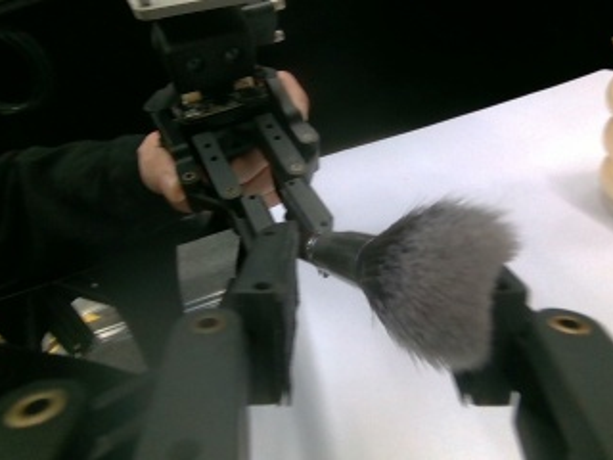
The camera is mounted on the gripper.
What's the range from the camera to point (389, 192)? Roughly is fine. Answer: About 0.43 metres
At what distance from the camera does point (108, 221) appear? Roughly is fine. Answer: About 0.36 metres
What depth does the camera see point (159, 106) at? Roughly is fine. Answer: About 0.22 metres
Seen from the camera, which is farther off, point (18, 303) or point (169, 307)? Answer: Point (18, 303)
